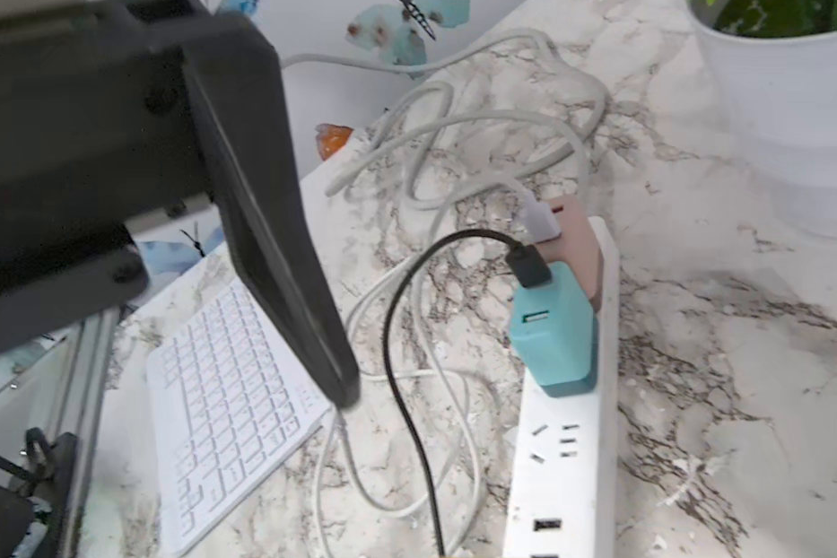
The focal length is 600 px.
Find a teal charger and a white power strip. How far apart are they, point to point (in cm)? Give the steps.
Teal charger: at (552, 327), depth: about 25.7 cm
White power strip: at (570, 428), depth: about 27.4 cm
Gap in the image plane: about 4.4 cm
Depth gap = 27.4 - 25.7 = 1.7 cm
Straight-line distance = sqrt(gap in the image plane^2 + depth gap^2) = sqrt(4.4^2 + 1.7^2) = 4.7 cm
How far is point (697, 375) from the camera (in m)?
0.288
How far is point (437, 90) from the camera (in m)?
0.615
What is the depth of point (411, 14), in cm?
67.7
